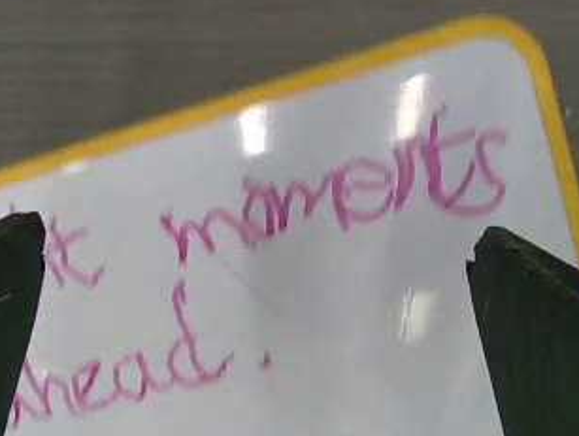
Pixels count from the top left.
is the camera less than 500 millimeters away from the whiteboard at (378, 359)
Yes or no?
yes
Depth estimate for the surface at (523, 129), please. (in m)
0.239 meters
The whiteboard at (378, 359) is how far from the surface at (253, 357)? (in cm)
4.8 centimeters
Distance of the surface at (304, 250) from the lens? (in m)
0.268 meters
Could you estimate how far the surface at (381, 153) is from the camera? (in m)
0.248 meters
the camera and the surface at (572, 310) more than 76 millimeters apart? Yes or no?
yes
